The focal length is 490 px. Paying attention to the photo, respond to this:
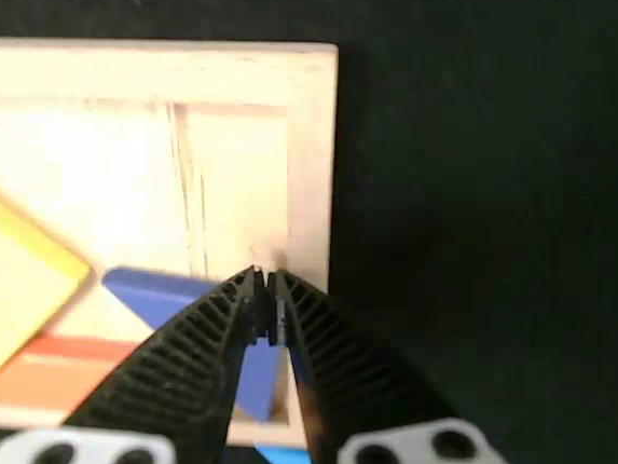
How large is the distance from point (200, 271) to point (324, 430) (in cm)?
6.2

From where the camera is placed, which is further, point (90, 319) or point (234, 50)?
point (90, 319)

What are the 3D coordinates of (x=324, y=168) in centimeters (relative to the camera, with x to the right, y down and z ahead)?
(0.3, -1.4, 10.6)

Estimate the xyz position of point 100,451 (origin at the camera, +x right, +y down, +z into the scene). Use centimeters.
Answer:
(-3.1, 3.2, 7.2)

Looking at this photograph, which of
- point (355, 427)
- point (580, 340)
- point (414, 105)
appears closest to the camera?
point (355, 427)

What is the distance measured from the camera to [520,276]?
128mm

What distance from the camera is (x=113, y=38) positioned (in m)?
0.101

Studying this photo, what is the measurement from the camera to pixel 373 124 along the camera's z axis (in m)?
0.109

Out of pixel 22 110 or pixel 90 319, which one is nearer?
pixel 22 110

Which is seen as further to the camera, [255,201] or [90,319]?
[90,319]

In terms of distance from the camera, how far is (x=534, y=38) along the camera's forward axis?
0.099m

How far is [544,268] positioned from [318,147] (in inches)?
2.67

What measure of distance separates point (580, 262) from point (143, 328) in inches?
4.69

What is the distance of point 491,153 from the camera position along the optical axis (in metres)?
0.111

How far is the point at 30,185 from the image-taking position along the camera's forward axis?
0.392ft

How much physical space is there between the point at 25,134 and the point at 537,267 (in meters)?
0.129

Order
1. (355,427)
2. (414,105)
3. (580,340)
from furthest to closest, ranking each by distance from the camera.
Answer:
(580,340) > (414,105) > (355,427)

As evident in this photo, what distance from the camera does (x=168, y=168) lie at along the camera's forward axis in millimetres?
116

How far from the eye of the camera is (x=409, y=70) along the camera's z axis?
0.336 feet

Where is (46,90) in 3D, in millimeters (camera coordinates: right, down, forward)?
(-54, -29, 100)

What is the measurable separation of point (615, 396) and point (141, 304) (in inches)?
5.52

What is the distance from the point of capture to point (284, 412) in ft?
0.508
